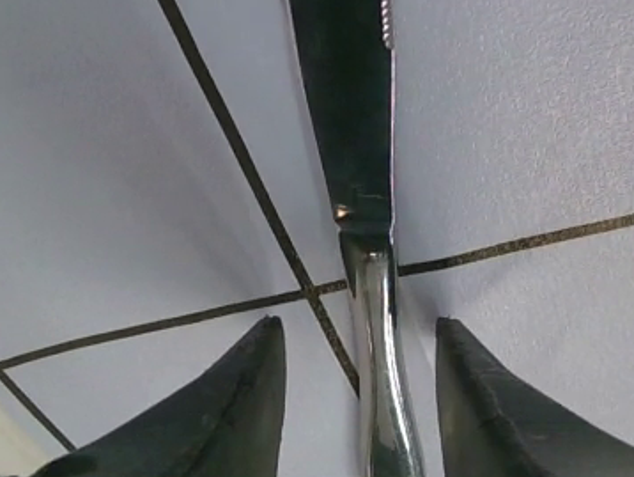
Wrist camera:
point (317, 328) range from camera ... 156 millimetres
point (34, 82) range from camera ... 127 millimetres
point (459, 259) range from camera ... 140 millimetres
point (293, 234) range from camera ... 141 millimetres
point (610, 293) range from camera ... 141 millimetres
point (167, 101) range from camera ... 127 millimetres
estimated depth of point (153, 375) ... 171 millimetres
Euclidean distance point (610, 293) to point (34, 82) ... 120 millimetres
